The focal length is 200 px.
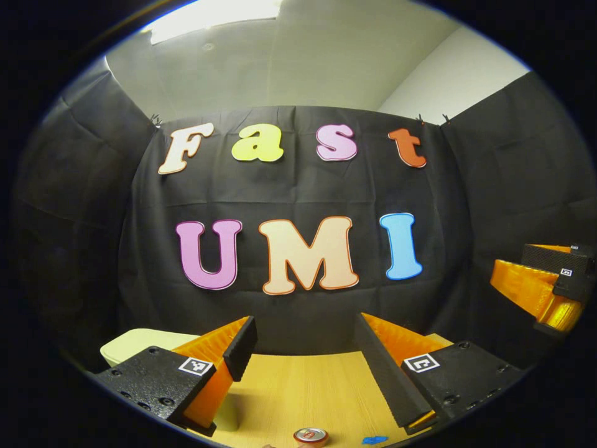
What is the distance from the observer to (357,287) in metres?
0.65

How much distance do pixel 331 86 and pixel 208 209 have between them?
2040 millimetres

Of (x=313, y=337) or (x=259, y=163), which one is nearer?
(x=313, y=337)

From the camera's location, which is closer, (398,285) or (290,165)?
(398,285)

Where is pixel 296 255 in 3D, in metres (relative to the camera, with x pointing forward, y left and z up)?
(0.676, 0.008, -0.123)

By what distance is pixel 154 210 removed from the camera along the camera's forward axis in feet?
2.36

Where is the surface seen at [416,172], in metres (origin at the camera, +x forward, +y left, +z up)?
(0.743, -0.522, 0.266)

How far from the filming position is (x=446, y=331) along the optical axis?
507 millimetres

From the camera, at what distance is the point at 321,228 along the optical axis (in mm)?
696

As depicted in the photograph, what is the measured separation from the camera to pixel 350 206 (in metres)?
0.72

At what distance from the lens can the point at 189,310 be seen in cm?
66.1

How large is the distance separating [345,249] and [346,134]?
56.9 centimetres

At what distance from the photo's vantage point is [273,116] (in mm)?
826

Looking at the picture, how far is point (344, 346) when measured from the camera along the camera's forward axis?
0.62 meters

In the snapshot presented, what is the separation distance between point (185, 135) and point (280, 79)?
1488 millimetres

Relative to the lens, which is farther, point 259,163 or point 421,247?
point 259,163

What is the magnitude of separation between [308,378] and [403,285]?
512mm

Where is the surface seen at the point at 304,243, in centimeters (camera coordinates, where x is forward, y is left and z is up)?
(68.5, -2.0, -7.7)

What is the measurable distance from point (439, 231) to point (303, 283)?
583 millimetres

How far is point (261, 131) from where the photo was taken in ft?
2.62

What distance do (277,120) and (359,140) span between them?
15.57 inches
